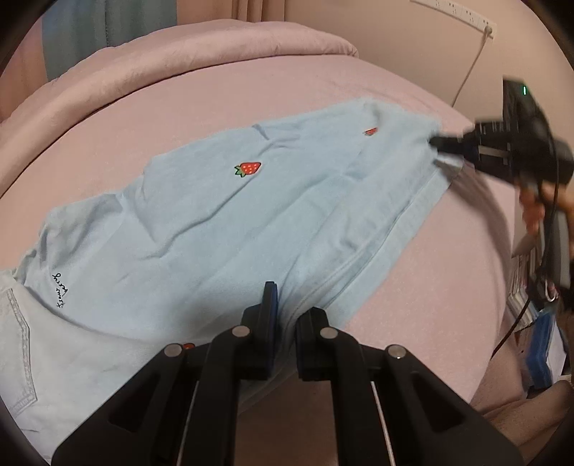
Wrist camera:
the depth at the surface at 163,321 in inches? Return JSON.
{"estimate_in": 3.9}
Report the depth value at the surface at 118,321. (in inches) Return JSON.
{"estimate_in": 3.6}
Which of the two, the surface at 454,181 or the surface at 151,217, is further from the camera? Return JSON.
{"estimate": "surface at 454,181"}
